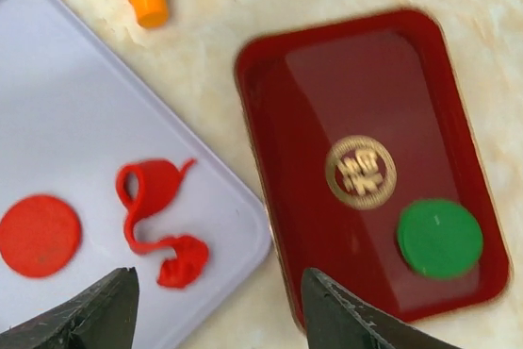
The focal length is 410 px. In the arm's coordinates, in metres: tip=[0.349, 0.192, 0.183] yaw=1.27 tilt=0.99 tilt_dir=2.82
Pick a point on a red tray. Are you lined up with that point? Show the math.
Red tray: pixel (346, 83)
Where the gripper would land, going straight down: (214, 273)
Offset right in the image: about 0.105 m
Offset up in the image: about 0.153 m
Image right, in the arm's axes = (cos(yaw), sin(yaw)) = (cos(1.27), sin(1.27)) = (0.296, 0.955)
Image up, in the arm's axes = (-sin(yaw), cos(yaw)) = (-0.955, 0.296)
Move = offset right * image right + offset up * image up = 0.105 * (0.296, 0.955) + 0.153 * (-0.955, 0.296) = (-0.115, 0.146) m
New position = tip + move = (0.349, 0.192) + (-0.115, 0.146) = (0.234, 0.338) m
Length of the move = sqrt((-0.115)^2 + 0.146^2) = 0.186 m
Lined up (within 0.02 m)? 0.186 >= 0.02, so no
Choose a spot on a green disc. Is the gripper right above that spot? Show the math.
Green disc: pixel (440, 236)
Where the gripper would land, going straight down: (214, 273)
Offset right in the image: about 0.172 m
Offset up in the image: about 0.028 m
Image right, in the arm's axes = (cos(yaw), sin(yaw)) = (cos(1.27), sin(1.27)) = (0.296, 0.955)
Image up, in the arm's axes = (-sin(yaw), cos(yaw)) = (-0.955, 0.296)
Move = offset right * image right + offset up * image up = 0.172 * (0.296, 0.955) + 0.028 * (-0.955, 0.296) = (0.024, 0.173) m
New position = tip + move = (0.349, 0.192) + (0.024, 0.173) = (0.373, 0.365) m
Length of the move = sqrt(0.024^2 + 0.173^2) = 0.175 m
Lined up (within 0.02 m)? 0.175 >= 0.02, so no
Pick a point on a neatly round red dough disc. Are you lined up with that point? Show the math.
Neatly round red dough disc: pixel (38, 237)
Where the gripper would land, going straight down: (214, 273)
Offset right in the image: about -0.135 m
Offset up in the image: about 0.027 m
Image right, in the arm's axes = (cos(yaw), sin(yaw)) = (cos(1.27), sin(1.27)) = (0.296, 0.955)
Image up, in the arm's axes = (-sin(yaw), cos(yaw)) = (-0.955, 0.296)
Move = offset right * image right + offset up * image up = -0.135 * (0.296, 0.955) + 0.027 * (-0.955, 0.296) = (-0.066, -0.121) m
New position = tip + move = (0.349, 0.192) + (-0.066, -0.121) = (0.283, 0.071) m
Length of the move = sqrt((-0.066)^2 + (-0.121)^2) = 0.138 m
Lined up (within 0.02 m)? 0.138 >= 0.02, so no
